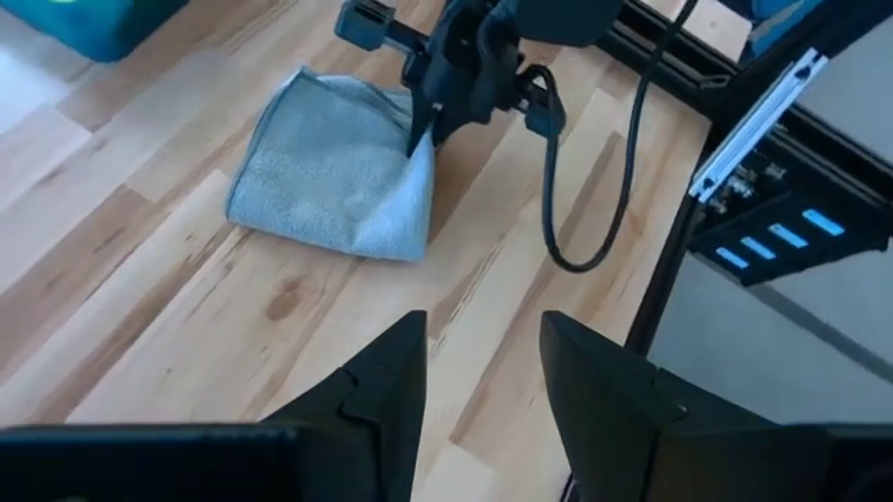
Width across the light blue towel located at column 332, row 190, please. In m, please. 0.151
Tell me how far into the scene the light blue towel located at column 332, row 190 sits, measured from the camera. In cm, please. 36.4
